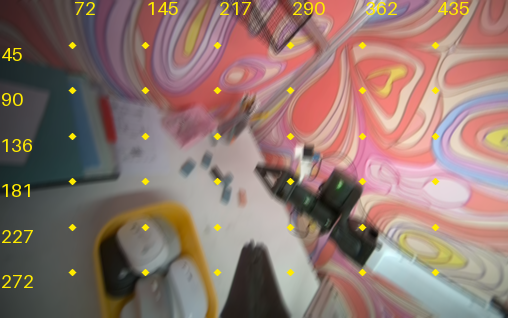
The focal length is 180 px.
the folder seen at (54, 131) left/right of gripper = left
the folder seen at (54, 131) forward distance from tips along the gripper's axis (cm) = 24.0
